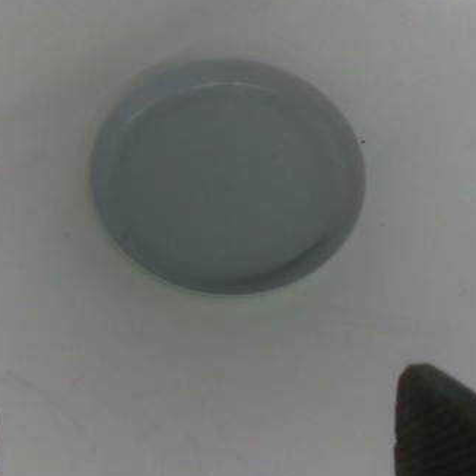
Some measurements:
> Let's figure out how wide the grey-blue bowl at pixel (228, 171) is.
It's about 0.196 m across.
